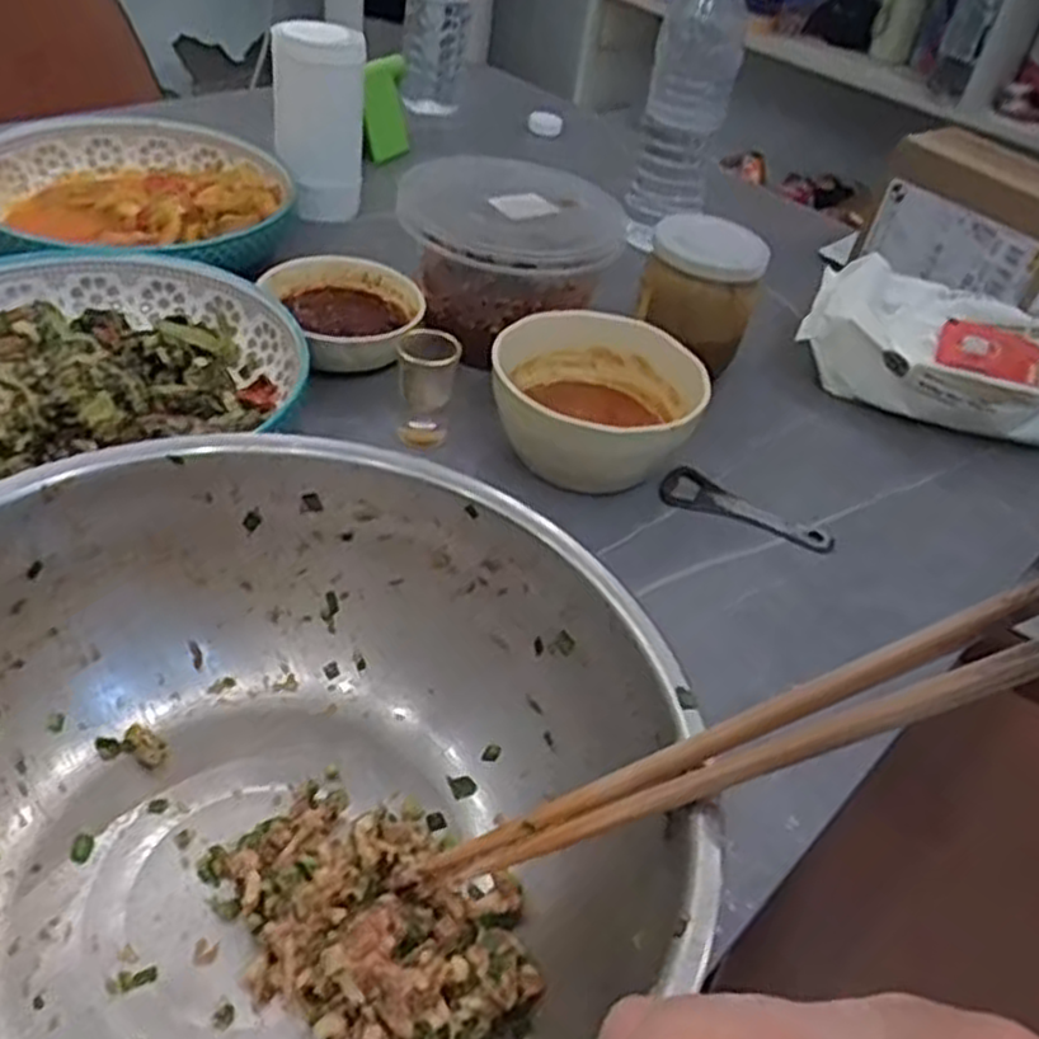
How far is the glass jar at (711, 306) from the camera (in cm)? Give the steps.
Opposite edges: (756, 234), (710, 377)
True span ≈ 9.8 cm
Apparent span = √((756 − 710)² + (377 − 234)²) = 150 px
Focal length ≈ 940 px
Depth = focal length × true span ÷ apparent span = 940 × 9.8 ÷ 150 = 61.4 cm
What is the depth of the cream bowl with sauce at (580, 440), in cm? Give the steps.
Opposite edges: (492, 390), (712, 390)
True span ≈ 12.5 cm
Apparent span = 712 − 492 = 220 px
Depth = focal length × true span ÷ apparent span = 940 × 12.5 ÷ 220 = 53.4 cm
